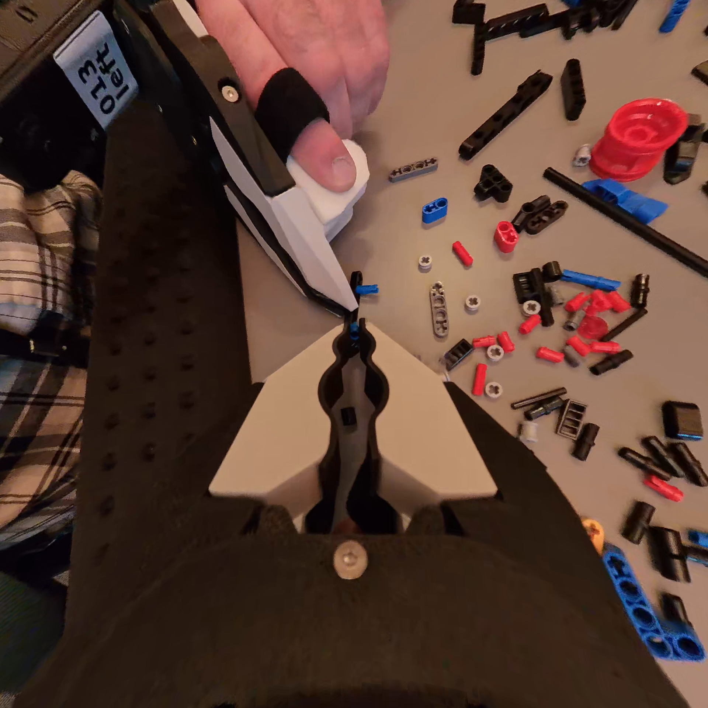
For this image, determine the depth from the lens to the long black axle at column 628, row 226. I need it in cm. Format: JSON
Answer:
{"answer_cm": 14.8}
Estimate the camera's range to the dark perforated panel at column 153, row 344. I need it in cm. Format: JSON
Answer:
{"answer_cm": 17.2}
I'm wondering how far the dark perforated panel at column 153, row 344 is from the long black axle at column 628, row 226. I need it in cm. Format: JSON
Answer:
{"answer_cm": 26.1}
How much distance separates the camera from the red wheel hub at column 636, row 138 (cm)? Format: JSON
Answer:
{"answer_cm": 15.0}
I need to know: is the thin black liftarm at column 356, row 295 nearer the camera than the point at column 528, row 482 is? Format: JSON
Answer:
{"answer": false}
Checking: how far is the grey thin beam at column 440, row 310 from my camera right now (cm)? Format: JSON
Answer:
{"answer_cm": 15.7}
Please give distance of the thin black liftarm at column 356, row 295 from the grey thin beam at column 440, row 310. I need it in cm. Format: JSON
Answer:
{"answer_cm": 4.8}
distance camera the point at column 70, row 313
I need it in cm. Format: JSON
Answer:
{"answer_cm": 21.6}
